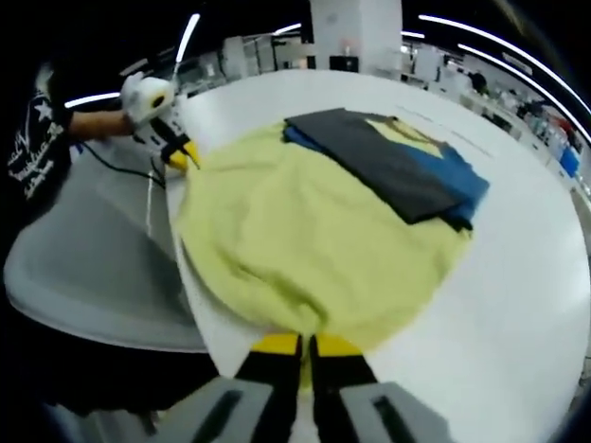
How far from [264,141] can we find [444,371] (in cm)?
36.3

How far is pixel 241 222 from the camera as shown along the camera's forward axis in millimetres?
191

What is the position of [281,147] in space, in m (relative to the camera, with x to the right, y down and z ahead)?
(-0.021, -0.113, 0.287)

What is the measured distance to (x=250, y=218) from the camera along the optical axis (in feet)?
0.64

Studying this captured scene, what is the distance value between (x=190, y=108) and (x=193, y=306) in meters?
1.03

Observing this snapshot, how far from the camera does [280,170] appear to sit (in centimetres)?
24.3

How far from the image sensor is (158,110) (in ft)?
0.70

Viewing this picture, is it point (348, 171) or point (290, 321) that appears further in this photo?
point (348, 171)

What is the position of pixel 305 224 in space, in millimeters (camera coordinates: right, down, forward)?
(9, 3, 179)

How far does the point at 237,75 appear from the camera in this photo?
397.4 centimetres

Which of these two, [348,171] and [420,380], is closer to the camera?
[420,380]

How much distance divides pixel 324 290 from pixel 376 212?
0.09 meters

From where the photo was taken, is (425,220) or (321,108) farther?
(321,108)

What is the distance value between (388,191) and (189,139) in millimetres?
302

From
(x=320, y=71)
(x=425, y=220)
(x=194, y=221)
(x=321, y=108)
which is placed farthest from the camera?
(x=320, y=71)

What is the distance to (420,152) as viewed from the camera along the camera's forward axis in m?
0.24

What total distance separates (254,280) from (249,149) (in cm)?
22.6

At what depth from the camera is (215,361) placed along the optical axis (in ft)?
0.35

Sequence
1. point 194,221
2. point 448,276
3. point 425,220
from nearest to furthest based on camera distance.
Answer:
point 448,276 → point 425,220 → point 194,221

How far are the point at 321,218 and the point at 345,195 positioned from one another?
0.04 meters

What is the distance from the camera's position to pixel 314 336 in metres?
0.10

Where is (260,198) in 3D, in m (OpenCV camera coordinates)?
(-0.037, -0.025, 0.212)

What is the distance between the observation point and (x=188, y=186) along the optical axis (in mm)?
237
